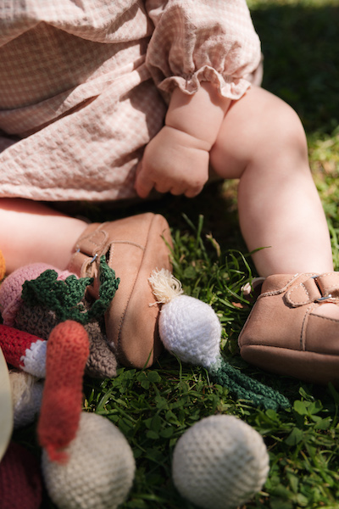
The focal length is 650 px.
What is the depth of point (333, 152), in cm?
65.1
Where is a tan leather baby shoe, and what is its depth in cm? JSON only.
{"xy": [133, 288], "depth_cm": 47.8}
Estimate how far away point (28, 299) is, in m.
0.460
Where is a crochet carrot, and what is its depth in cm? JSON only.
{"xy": [63, 388], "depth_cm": 40.4}
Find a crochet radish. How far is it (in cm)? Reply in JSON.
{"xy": [202, 340], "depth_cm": 46.1}
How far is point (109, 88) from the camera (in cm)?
50.2
